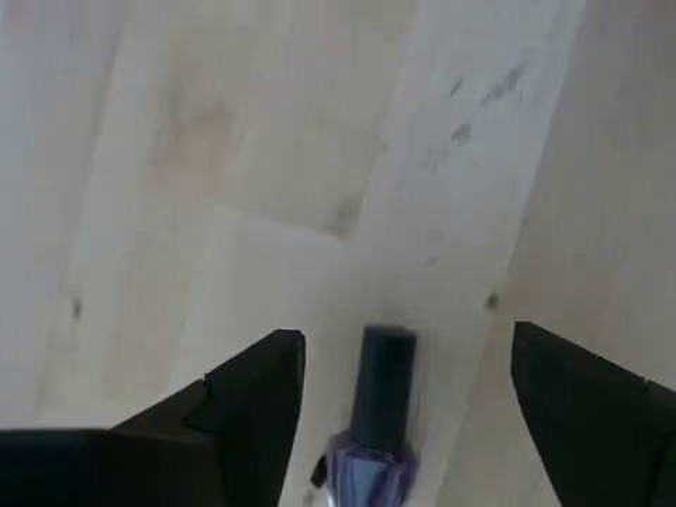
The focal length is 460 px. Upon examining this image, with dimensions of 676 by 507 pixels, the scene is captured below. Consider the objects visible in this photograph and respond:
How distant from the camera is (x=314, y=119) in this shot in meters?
0.144

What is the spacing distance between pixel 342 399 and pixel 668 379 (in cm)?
9.4

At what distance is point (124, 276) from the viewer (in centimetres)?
16.1

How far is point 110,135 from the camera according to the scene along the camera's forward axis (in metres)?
0.161

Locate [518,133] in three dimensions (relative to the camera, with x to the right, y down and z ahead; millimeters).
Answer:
(53, -35, 129)

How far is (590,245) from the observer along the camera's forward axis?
12.6 centimetres

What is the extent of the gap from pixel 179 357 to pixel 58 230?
0.210ft

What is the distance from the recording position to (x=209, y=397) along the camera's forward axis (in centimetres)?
6.9

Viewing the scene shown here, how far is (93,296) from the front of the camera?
0.164m

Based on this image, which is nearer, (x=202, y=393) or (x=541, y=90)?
(x=202, y=393)

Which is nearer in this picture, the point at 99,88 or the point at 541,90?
the point at 541,90

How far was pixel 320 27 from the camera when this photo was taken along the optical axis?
14.3 centimetres

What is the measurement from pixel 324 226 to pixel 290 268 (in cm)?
1.7

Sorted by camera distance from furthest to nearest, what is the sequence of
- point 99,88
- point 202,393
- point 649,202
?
point 99,88 > point 649,202 > point 202,393

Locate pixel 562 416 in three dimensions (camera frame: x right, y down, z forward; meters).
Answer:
(0.041, 0.030, 0.080)

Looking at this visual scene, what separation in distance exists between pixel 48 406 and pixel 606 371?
7.16 inches

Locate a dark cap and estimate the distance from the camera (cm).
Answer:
[375,437], 12.7 cm

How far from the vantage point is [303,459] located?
14.7cm
